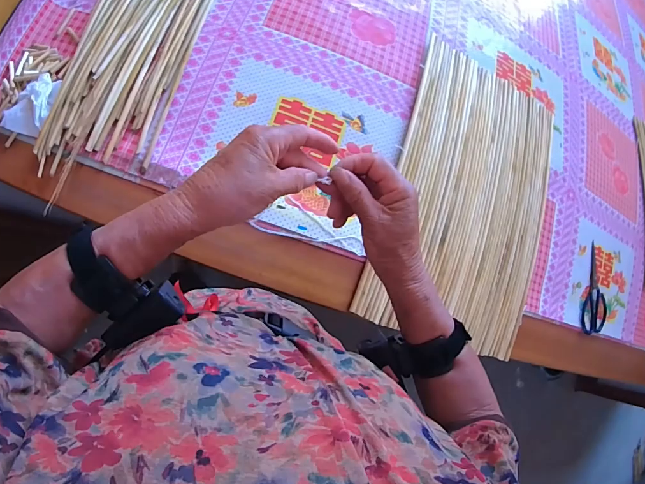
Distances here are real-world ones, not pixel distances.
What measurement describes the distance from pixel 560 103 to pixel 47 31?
3.471ft

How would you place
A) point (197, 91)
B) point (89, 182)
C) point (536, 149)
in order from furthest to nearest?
point (536, 149) → point (197, 91) → point (89, 182)

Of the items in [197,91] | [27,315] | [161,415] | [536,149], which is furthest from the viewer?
[536,149]

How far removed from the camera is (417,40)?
654mm

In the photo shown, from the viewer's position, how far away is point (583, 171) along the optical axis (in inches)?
30.01

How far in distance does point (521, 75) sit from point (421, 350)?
2.246ft

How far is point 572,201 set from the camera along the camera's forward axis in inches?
29.20

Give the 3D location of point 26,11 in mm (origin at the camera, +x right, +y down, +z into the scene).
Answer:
(-453, -356, 401)

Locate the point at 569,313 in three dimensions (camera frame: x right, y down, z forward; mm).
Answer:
(535, 163, 713)

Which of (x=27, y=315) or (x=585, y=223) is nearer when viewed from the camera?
(x=27, y=315)

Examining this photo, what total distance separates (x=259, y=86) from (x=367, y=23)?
247 millimetres

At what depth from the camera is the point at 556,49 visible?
30.63 inches

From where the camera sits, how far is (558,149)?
0.738m

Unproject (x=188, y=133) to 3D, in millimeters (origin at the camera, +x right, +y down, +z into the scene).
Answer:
(-195, -158, 534)

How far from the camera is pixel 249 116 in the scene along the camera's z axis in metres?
0.564

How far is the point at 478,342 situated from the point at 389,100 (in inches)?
17.32

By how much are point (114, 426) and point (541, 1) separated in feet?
3.858

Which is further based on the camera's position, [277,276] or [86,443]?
[277,276]

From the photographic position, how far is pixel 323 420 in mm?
221

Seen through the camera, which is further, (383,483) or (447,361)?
(447,361)

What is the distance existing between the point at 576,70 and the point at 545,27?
136 mm

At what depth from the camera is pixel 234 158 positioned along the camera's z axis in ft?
0.895

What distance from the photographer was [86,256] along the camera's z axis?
0.238 metres
